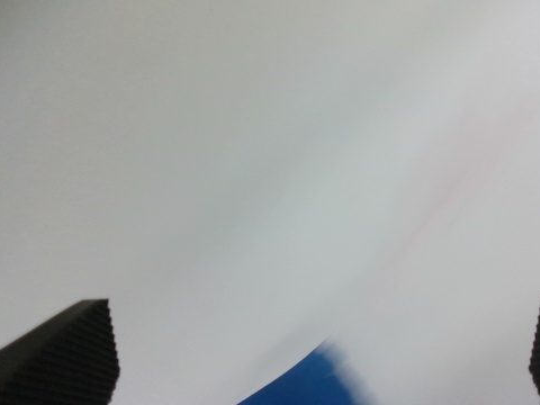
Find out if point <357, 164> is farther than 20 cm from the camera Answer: yes
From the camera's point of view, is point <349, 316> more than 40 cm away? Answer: no
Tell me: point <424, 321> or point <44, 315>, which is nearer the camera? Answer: point <424, 321>
